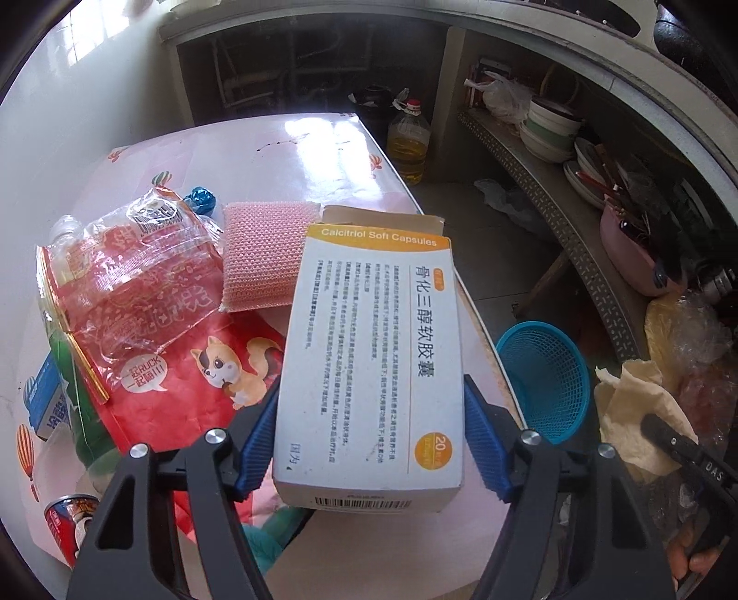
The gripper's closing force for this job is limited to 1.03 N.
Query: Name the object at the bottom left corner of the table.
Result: A red drink can
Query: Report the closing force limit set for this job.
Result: The closing force limit is 1.03 N.
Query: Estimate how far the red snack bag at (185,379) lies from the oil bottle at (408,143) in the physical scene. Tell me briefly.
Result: Best guess: 1018 mm.
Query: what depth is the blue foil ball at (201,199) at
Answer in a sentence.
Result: The blue foil ball at (201,199) sits about 223 mm away.
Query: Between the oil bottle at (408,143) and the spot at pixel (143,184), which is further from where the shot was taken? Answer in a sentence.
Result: That would be the oil bottle at (408,143).
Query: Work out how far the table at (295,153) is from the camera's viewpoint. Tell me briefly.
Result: Estimated at 317 mm.
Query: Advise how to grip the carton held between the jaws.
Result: Gently by its sides, without crushing it
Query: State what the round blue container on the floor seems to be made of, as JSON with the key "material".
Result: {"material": "plastic"}
